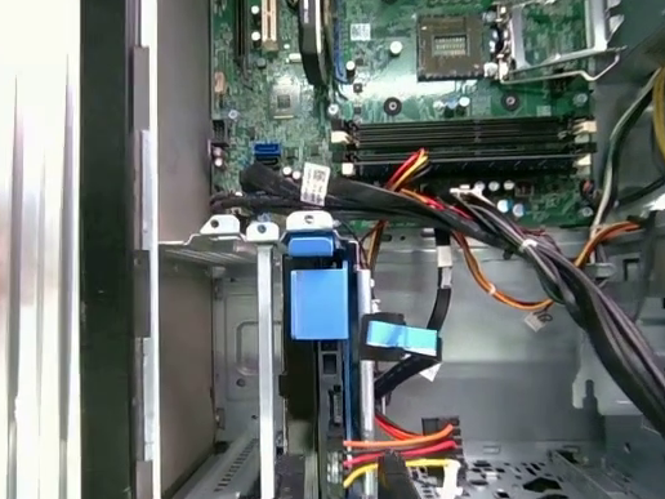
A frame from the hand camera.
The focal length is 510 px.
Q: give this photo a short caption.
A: a look inside an open desktop computer with its wiring exposed.
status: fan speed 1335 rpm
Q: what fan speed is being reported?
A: the fan speed is 1335 rpm.
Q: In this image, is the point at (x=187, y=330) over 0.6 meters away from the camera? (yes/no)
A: no
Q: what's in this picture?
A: it's the inside of an open computer case, with a green circuit board at the top, bundles of cables across the middle and some blue plastic parts near the center.
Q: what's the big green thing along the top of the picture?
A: a computer motherboard
